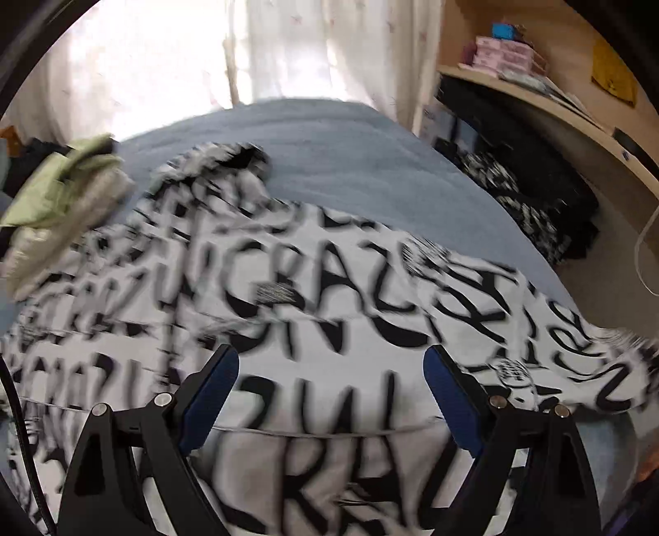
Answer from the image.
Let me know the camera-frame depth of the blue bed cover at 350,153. 45.4 centimetres
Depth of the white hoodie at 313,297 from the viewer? 24.5 centimetres
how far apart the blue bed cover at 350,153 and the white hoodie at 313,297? 34.6 centimetres
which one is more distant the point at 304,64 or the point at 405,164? the point at 304,64
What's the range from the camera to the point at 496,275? 26.9 centimetres
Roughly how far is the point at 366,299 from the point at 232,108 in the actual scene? 85.7 centimetres
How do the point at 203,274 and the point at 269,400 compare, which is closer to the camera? the point at 269,400
